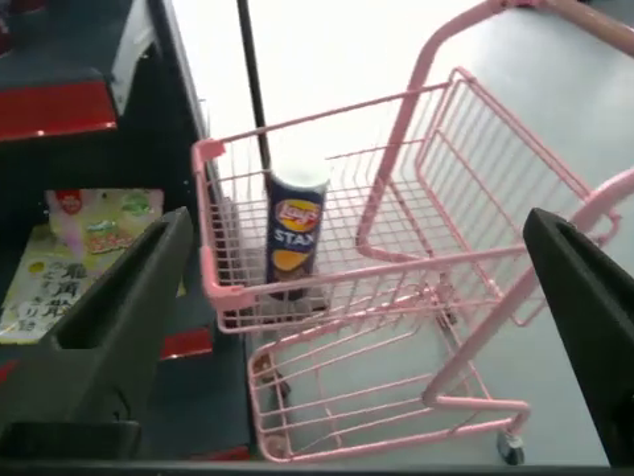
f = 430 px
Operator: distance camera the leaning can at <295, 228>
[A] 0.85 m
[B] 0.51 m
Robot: B
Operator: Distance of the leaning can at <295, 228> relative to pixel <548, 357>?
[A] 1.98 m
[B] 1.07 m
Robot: B
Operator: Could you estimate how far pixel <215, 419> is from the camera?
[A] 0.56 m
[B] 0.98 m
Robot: B
